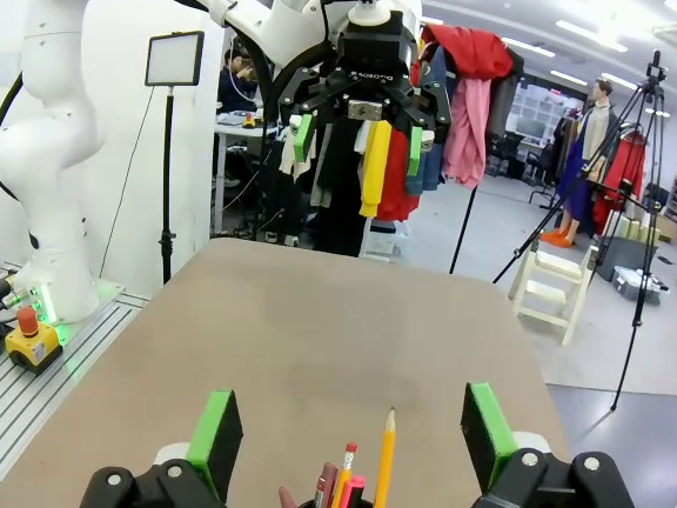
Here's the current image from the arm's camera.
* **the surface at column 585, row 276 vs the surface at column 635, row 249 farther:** the surface at column 635, row 249
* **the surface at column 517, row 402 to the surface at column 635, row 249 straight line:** 385 centimetres
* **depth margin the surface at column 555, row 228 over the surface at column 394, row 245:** 98 centimetres
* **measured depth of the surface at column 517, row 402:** 51 centimetres
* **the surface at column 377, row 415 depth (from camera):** 47 centimetres
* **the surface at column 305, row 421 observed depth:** 45 centimetres
